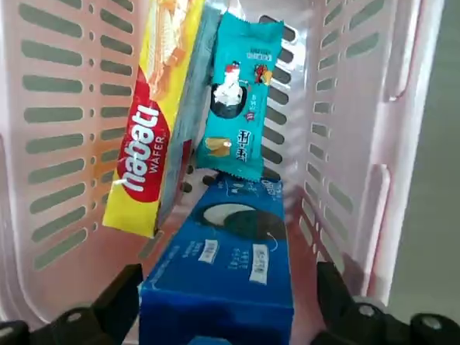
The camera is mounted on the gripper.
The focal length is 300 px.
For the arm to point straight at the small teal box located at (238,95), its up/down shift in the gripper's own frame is ninety-five millimetres up.
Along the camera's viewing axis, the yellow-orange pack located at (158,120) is one hundred eighty millimetres out.
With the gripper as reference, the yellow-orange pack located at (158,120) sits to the left.
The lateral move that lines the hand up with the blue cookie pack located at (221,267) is three millimetres left.
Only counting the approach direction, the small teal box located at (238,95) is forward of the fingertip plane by ninety-one millimetres.
